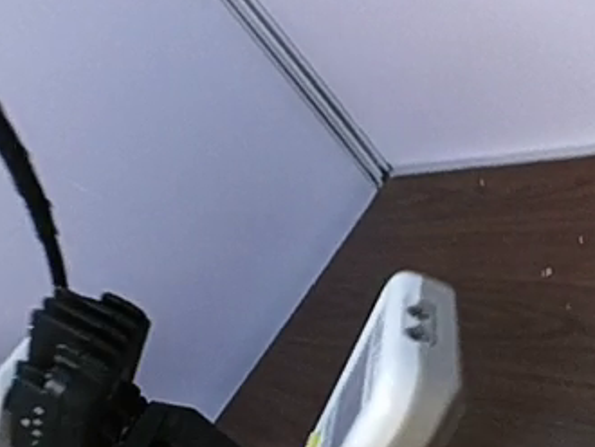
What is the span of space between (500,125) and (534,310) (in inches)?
12.45

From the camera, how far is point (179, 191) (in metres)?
0.80

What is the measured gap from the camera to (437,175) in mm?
801

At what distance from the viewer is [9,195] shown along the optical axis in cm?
67.0

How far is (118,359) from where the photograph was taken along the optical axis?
0.12m

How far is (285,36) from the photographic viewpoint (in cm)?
87.5

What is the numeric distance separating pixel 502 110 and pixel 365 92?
21.9 cm

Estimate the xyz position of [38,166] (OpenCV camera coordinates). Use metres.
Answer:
(-0.312, -0.067, 0.690)

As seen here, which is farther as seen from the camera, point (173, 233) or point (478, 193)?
point (173, 233)

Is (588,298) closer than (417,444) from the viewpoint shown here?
No

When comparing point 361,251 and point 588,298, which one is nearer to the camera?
point 588,298

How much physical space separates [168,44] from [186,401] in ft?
1.58

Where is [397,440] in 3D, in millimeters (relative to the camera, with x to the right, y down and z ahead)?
(18, 40, 107)

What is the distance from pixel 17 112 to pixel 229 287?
0.36 m

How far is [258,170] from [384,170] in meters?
0.21

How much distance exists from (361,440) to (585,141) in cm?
68.4

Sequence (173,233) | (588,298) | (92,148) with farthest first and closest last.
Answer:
(173,233), (92,148), (588,298)

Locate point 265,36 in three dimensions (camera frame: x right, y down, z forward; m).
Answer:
(-0.047, -0.272, 0.867)

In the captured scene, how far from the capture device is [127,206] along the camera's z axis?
0.76 m

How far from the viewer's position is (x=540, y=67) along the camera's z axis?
0.65 m

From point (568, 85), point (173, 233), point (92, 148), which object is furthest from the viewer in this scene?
point (173, 233)

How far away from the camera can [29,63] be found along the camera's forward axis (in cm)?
68.2

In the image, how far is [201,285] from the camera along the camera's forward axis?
2.656ft
